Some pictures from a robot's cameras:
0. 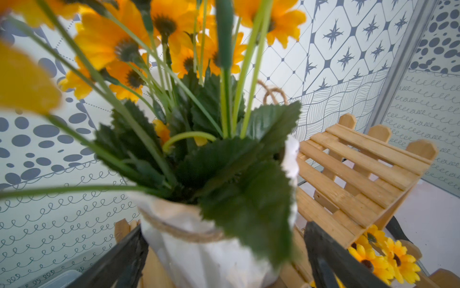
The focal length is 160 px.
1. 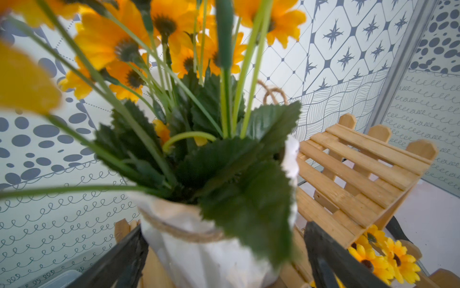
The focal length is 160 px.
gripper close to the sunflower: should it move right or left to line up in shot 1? right
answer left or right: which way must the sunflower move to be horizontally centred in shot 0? left
